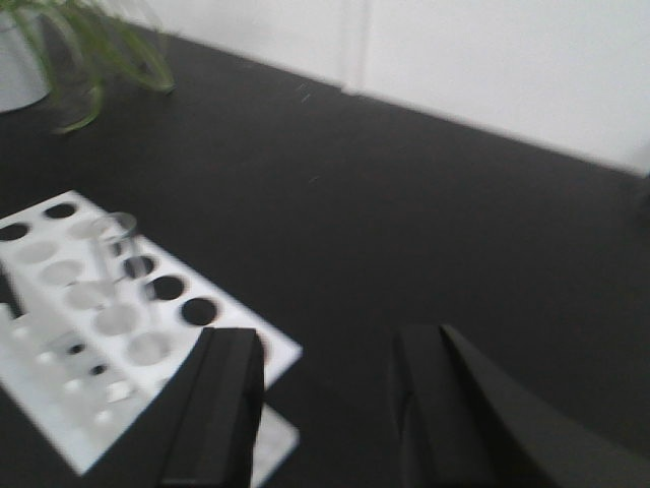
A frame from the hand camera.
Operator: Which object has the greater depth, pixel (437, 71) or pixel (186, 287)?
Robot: That would be pixel (437, 71).
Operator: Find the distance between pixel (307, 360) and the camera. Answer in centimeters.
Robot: Close to 37.4 cm.
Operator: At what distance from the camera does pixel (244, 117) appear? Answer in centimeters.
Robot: About 70.5 cm.
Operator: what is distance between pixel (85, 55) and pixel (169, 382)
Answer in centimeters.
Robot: Around 69.9 cm, point to point.
